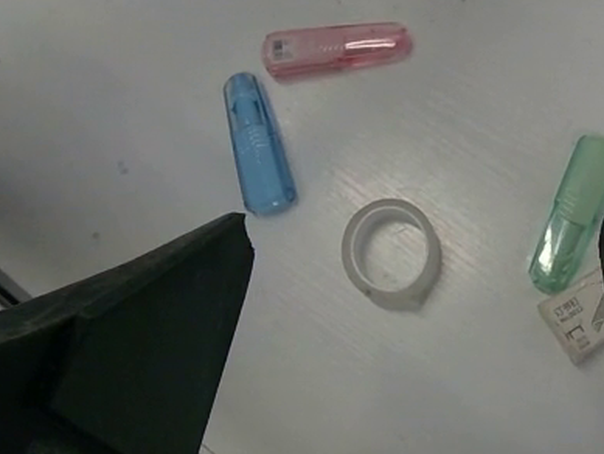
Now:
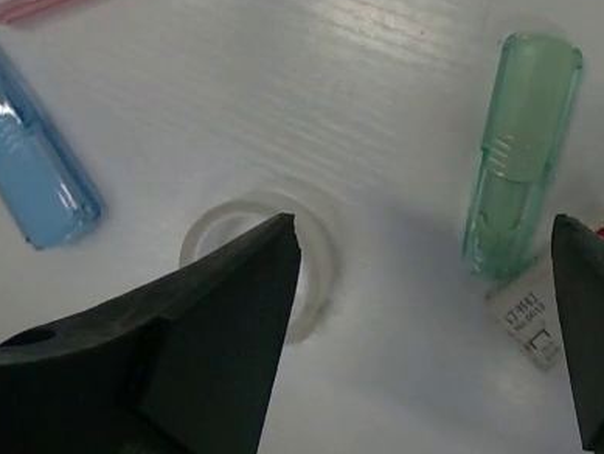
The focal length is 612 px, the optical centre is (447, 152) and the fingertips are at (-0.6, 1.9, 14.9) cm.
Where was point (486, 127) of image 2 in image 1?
[559, 188]
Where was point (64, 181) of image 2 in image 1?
[279, 173]
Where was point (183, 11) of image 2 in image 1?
[382, 91]
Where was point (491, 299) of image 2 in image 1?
[546, 298]
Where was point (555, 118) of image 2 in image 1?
[603, 190]
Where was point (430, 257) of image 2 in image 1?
[506, 269]
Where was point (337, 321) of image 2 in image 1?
[433, 306]
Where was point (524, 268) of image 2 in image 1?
[571, 282]
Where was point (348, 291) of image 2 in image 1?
[444, 285]
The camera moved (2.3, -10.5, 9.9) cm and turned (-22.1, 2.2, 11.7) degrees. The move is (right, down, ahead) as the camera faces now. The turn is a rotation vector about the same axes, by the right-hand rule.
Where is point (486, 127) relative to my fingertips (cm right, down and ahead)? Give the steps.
Match in image 1: (559, 188)
Lens distortion: small
Without the rotation = (559, 188) rotated by (22.1, -2.2, -11.7) degrees = (521, -76)
Parallax in y = -76 − 127 = -203 px
Pixels from centre = -76 − 152 = -228 px
Depth = (focal length × move down − pixels from centre × move ahead) / parallax = (612 × (-10.5) − (-228) × 9.9) / (-203) = (-6426 − (-2257.2)) / (-203) = -4168.8 / (-203) = 20.5 cm
Right of the camera = (x − centre x) × depth / focal length = (486 − 447) × 20.5 / 612 = 1.3 cm
Down from the camera = (y − centre y) × depth / focal length = (127 − 152) × 20.5 / 612 = -0.8 cm
From the fingertips = (right, down, depth) − fingertips = (1.3, -0.8, 20.5) − (-0.6, 1.9, 14.9) = (1.9, -2.7, 5.6) cm
Between the fingers? no
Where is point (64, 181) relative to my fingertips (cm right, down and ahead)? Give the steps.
Match in image 1: (279, 173)
Lens distortion: small
Without the rotation = (279, 173) rotated by (22.1, -2.2, -11.7) degrees = (227, -32)
Parallax in y = -32 − 181 = -213 px
Pixels from centre = -32 − 152 = -184 px
Depth = (focal length × move down − pixels from centre × move ahead) / parallax = (612 × (-10.5) − (-184) × 9.9) / (-213) = (-6426 − (-1821.6)) / (-213) = -4604.4 / (-213) = 21.6 cm
Right of the camera ≈ -13.7 cm
Down from the camera ≈ 1.0 cm
From the fingertips = (right, down, depth) − fingertips = (-13.7, 1.0, 21.6) − (-0.6, 1.9, 14.9) = (-13.1, -0.9, 6.7) cm
Between the fingers? no
